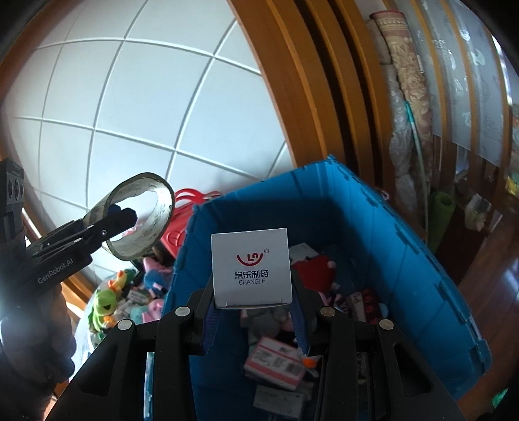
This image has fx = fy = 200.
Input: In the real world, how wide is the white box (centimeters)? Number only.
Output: 3.6
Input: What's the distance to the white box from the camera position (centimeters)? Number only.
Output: 8.9
